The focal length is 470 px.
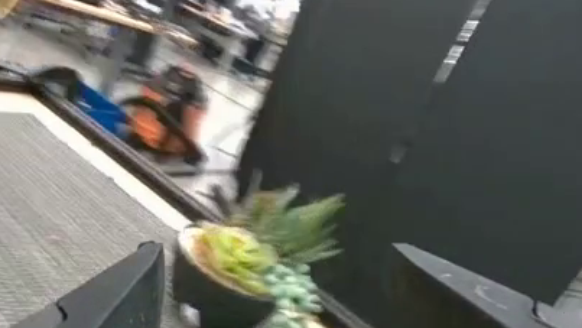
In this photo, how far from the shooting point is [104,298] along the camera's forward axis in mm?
71

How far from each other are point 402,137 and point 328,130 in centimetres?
42.5

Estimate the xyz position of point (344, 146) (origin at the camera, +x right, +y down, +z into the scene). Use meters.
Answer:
(0.254, -0.084, 2.368)

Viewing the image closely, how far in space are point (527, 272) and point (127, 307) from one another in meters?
1.99

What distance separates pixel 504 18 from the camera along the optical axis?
1936mm

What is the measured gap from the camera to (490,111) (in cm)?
193.2

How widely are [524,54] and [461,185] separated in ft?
1.78

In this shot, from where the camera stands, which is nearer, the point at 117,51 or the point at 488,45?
the point at 488,45

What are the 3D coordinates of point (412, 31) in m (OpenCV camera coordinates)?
(0.531, -0.593, 2.187)

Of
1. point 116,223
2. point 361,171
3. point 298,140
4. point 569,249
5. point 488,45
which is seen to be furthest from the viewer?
point 298,140

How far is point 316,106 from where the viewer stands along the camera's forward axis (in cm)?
254.5

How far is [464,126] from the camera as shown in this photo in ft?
6.51

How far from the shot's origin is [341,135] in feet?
7.82

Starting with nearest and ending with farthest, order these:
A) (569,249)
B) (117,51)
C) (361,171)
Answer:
(569,249), (361,171), (117,51)

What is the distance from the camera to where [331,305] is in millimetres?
471

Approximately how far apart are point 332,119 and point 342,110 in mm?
77

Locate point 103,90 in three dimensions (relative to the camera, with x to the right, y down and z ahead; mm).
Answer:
(-1332, -523, 3167)

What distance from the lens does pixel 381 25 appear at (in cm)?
231.4

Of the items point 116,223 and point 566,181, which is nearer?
point 116,223

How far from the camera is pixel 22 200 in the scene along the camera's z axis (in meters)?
0.41

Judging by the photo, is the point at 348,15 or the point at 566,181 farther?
the point at 348,15

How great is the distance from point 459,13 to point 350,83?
1.895ft

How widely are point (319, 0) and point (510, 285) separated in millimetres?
1750
